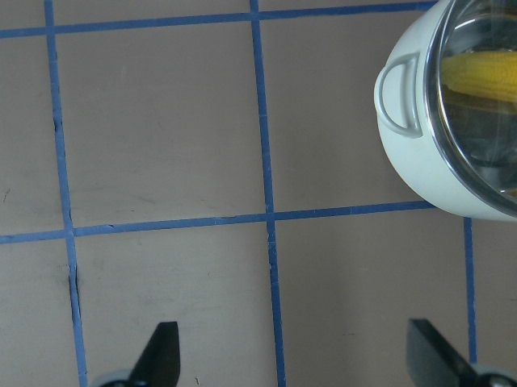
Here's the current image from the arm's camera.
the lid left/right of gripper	right
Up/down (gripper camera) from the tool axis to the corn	up
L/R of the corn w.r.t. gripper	right
